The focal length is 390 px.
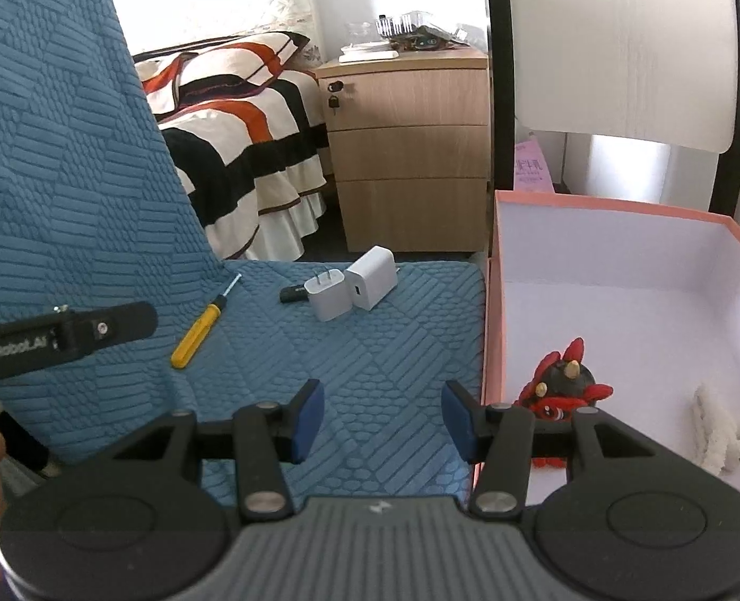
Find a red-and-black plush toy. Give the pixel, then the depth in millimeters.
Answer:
(560, 388), 240 millimeters

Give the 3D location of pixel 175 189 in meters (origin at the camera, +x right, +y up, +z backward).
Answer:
(-0.258, 0.145, -0.463)

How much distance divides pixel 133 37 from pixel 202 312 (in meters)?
1.337

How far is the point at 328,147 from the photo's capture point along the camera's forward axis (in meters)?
1.065

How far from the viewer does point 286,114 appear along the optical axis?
0.863 m

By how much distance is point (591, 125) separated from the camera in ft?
1.138

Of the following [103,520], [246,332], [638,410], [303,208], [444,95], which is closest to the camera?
[103,520]

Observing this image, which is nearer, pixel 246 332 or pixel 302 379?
pixel 302 379

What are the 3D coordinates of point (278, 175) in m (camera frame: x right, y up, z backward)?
(-0.194, 0.262, -0.786)

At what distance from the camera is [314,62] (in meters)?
1.100

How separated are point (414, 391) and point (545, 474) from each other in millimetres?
140

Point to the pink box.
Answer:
(492, 306)

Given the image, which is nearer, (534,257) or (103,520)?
(103,520)

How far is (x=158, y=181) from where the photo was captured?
0.433 m

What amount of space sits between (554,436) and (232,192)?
669 mm

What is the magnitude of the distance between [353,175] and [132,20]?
1126mm

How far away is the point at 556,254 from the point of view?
0.413m

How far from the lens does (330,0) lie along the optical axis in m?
1.031

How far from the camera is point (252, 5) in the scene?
0.966 m
